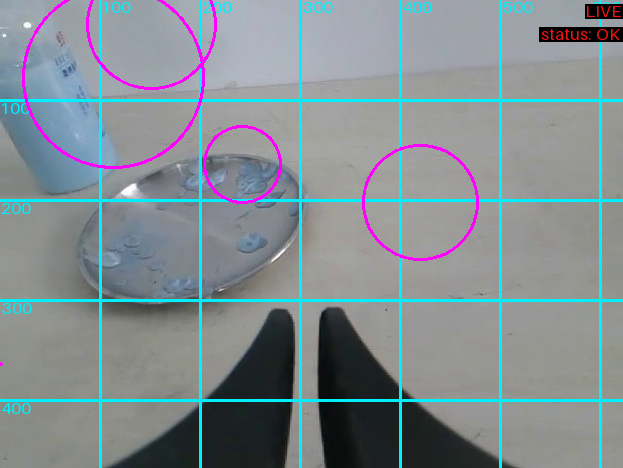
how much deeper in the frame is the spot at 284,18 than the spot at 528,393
about 13.3 inches
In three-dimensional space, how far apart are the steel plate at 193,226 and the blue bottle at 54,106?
about 7.1 inches
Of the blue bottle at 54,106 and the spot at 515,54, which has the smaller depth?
the blue bottle at 54,106
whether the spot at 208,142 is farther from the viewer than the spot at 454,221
yes
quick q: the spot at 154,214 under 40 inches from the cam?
yes
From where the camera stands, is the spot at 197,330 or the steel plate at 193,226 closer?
the spot at 197,330
